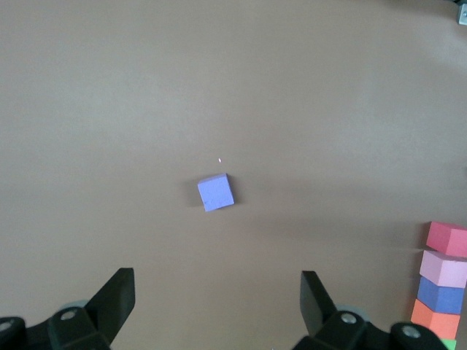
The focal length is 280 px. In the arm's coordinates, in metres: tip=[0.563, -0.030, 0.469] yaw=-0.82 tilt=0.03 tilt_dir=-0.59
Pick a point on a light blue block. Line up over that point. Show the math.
Light blue block: at (214, 189)
Spot straight below the gripper: (225, 192)
Offset right in the image ≈ -0.021 m
Offset up in the image ≈ 0.006 m
Image right, in the arm's axes = (cos(yaw), sin(yaw)) = (cos(-0.82), sin(-0.82)) = (0.682, -0.731)
Image up, in the arm's axes = (-sin(yaw), cos(yaw)) = (0.731, 0.682)
Move = offset right · image right + offset up · image up = -0.021 · (0.682, -0.731) + 0.006 · (0.731, 0.682) = (-0.010, 0.019) m
Goal = tip + move = (0.563, -0.030) + (-0.010, 0.019) = (0.553, -0.011) m
Length of the move = √((-0.010)² + 0.019²) = 0.021 m
Already lined up (within 0.02 m)? 0.021 ≥ 0.02, so no
